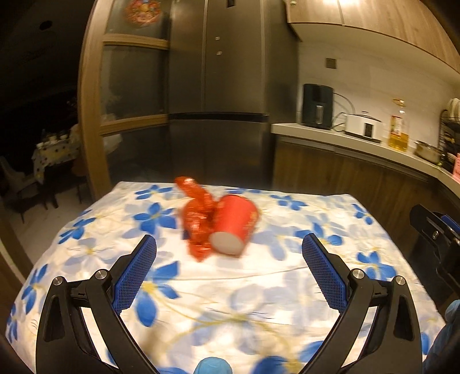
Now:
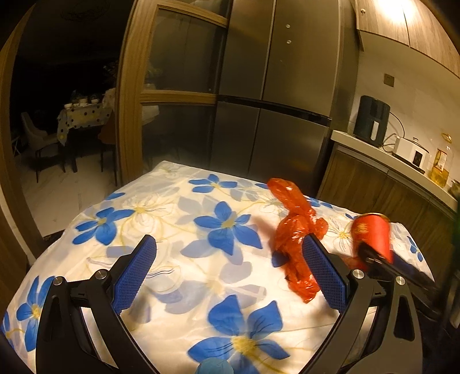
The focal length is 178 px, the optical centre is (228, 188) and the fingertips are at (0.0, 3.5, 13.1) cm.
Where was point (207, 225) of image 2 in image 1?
[140, 218]
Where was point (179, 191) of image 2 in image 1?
[126, 200]
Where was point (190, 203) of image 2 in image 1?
[132, 207]
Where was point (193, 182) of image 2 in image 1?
[138, 193]
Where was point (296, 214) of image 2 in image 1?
[193, 199]
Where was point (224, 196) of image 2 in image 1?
[158, 199]
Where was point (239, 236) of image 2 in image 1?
[162, 222]
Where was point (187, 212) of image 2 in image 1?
[129, 213]
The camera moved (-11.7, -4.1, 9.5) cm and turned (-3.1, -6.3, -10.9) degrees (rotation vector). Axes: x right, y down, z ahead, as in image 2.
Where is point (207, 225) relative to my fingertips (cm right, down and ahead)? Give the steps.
Match in image 1: (140, 218)
Lens distortion: too large to triangulate
Depth by eye ≈ 25.2 cm
Right of the camera ≈ -3.1 cm
Down from the camera ≈ 5.4 cm
From the fingertips = (right, down, depth) - fingertips = (-3.1, 5.4, 25.2) - (0.0, 3.5, 13.1) = (-3.1, 1.9, 12.1) cm
Would closing now pinch that exact spot? no
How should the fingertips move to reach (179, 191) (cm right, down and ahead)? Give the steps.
Match in image 1: (126, 200)
Lens distortion: too large to triangulate
Depth by eye ≈ 32.0 cm
Right of the camera ≈ -9.1 cm
Down from the camera ≈ 0.6 cm
From the fingertips = (right, down, depth) - fingertips = (-9.1, 0.6, 32.0) - (0.0, 3.5, 13.1) = (-9.1, -2.9, 18.9) cm
Would closing now pinch that exact spot? no
